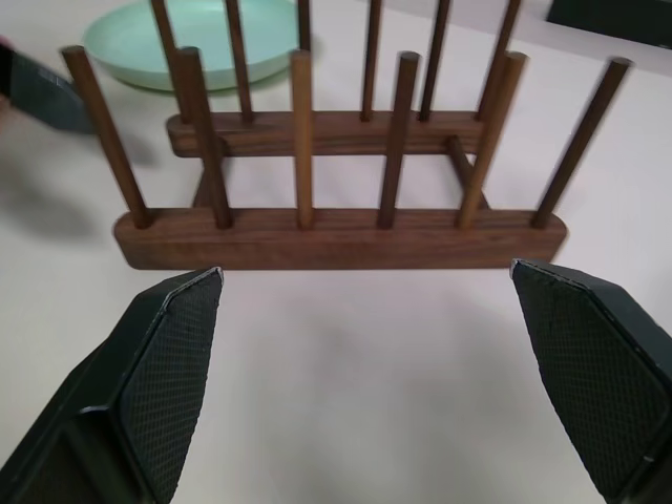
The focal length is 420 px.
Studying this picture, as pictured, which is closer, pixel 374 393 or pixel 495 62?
pixel 374 393

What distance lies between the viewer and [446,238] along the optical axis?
0.191 meters

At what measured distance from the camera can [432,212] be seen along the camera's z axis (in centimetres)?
20.2

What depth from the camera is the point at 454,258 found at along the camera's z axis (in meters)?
0.197

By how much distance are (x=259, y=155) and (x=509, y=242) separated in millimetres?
160

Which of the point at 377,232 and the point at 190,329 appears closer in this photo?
the point at 190,329

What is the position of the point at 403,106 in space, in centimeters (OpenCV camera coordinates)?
(2.7, -5.4, 15.3)

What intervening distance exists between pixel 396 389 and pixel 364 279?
0.187ft

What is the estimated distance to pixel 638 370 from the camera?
2.39 inches

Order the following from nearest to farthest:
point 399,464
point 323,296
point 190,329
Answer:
point 190,329, point 399,464, point 323,296

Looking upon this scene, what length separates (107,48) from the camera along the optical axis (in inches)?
14.46

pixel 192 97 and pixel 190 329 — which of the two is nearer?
pixel 190 329

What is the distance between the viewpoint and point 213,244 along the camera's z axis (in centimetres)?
18.8

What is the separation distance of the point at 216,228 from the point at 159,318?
0.422ft

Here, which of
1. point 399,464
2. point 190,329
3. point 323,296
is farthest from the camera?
point 323,296

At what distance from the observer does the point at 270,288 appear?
0.190 m

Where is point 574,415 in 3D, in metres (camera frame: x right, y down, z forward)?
(0.045, 0.030, 0.076)

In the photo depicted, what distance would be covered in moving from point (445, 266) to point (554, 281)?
117mm

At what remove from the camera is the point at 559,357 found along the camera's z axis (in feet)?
0.268

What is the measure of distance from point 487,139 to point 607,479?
12.8 cm

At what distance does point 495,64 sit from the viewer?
0.795 ft

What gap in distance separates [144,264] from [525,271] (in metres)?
0.166

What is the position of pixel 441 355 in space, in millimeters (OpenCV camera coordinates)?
(44, 41, 162)
